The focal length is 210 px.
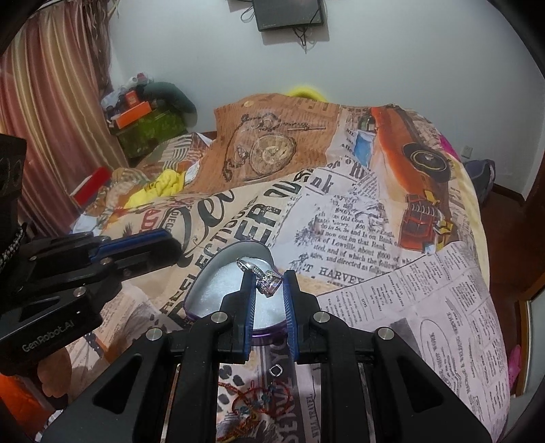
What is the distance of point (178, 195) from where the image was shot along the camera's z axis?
21.20 inches

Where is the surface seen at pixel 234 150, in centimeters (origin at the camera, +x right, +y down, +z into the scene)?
(-8.4, -20.6, 54.8)

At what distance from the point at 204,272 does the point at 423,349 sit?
0.725ft

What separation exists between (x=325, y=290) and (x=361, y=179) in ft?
0.78

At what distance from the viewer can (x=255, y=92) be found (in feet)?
4.09

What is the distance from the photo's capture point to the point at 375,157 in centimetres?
44.8

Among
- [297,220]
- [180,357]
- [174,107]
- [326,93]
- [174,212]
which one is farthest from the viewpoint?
[174,107]

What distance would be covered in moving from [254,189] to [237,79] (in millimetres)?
1292

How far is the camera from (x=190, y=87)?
133.3cm

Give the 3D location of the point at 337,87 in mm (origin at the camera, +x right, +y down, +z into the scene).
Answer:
(445, -855, 1044)

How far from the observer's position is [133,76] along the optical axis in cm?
132.0

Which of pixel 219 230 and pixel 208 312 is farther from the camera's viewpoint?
pixel 219 230

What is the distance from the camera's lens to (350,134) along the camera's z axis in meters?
0.49

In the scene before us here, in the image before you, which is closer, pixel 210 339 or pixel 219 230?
pixel 210 339

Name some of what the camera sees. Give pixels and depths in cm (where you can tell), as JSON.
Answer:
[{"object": "bed cover", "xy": [374, 238], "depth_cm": 22.4}, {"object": "silver ring", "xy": [267, 278]}, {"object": "heart-shaped box", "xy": [218, 272], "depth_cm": 20.6}]

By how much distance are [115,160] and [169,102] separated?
69.8 cm

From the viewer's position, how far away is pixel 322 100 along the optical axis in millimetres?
1148

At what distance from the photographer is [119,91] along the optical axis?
1.21 meters
